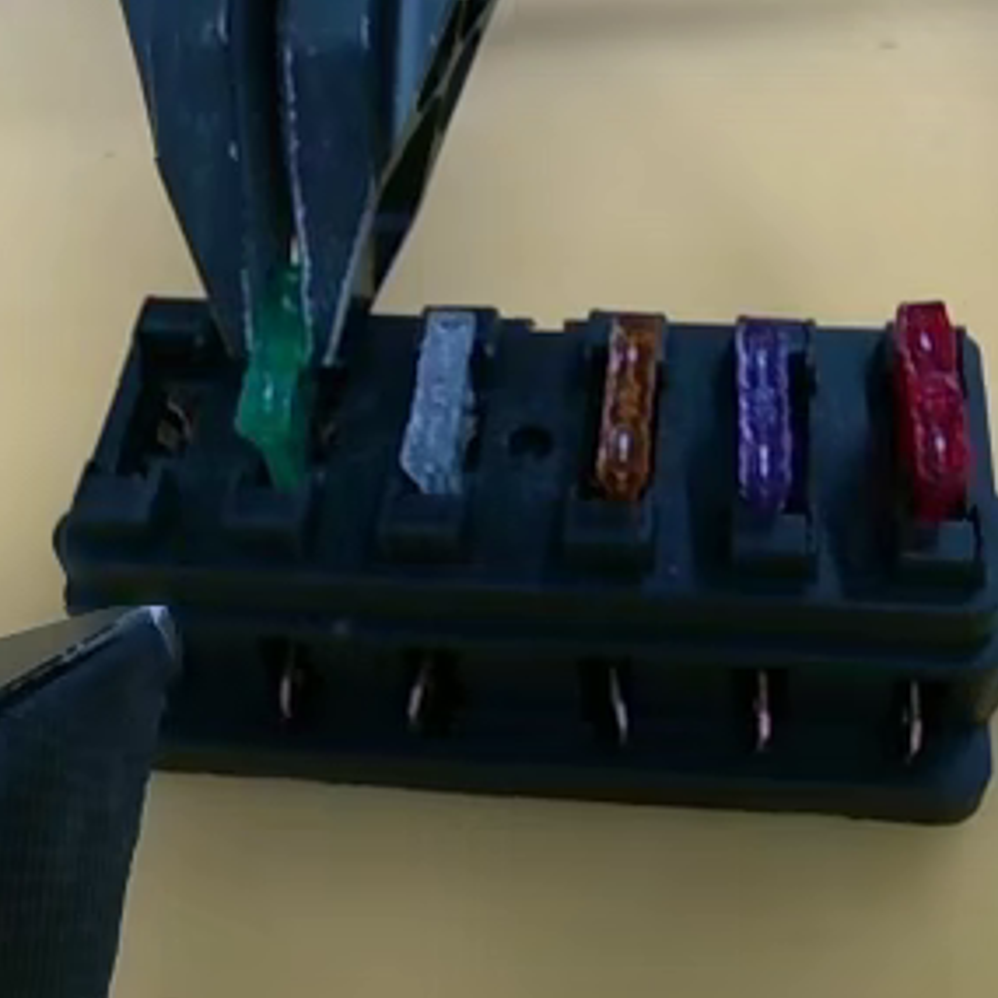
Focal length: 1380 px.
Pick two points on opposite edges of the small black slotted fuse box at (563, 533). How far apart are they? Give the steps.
Real size ≈ 4.8 cm
Opposite edges: (562, 791), (564, 325)
Size in the image = √((564 − 562)² + (791 − 325)²) = 466 px
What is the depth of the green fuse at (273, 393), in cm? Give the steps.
Real size ≈ 1.8 cm
Opposite edges: (273, 288), (273, 477)
Size in the image = 477 − 288 = 189 px
Distance = focal length × real size ÷ size in the image = 1380 × 1.8 ÷ 189 = 13.1 cm
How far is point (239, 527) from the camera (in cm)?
12.9
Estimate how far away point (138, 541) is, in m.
0.131
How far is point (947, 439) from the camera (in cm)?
12.5
